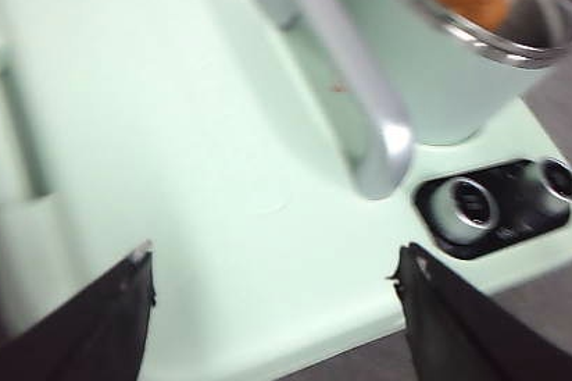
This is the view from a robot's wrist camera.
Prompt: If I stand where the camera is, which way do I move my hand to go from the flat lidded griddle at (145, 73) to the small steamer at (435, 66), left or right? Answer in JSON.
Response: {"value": "right"}

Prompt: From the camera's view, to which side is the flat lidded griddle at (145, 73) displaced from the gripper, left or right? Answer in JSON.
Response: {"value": "left"}

